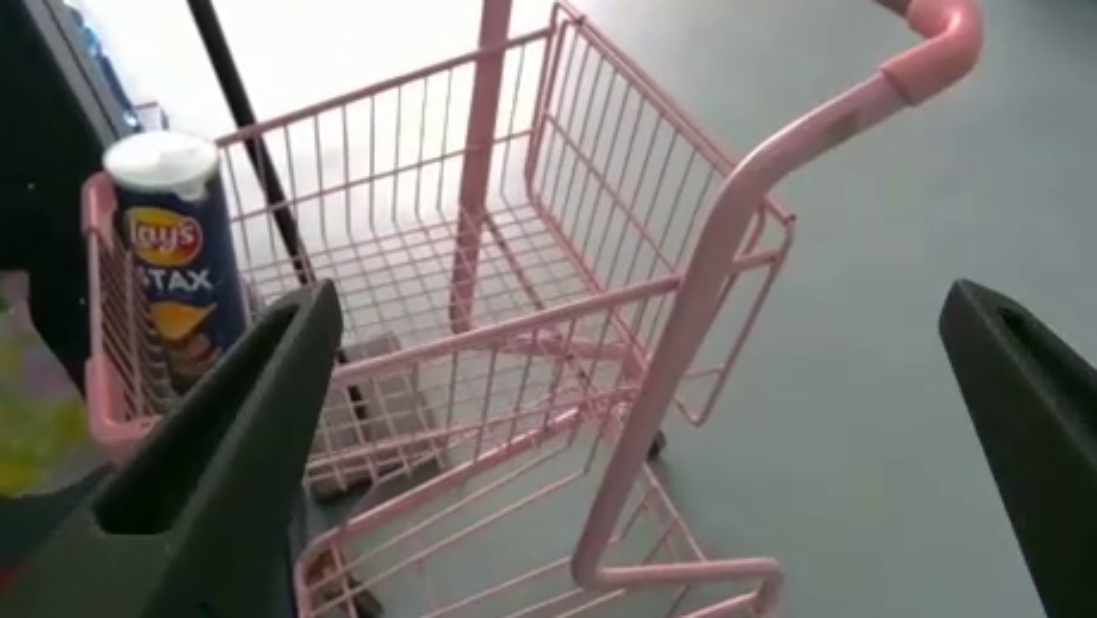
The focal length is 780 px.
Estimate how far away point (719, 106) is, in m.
2.317
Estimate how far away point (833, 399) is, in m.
1.488
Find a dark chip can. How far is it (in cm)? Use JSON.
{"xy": [158, 163], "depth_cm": 50.5}
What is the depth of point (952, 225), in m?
1.838
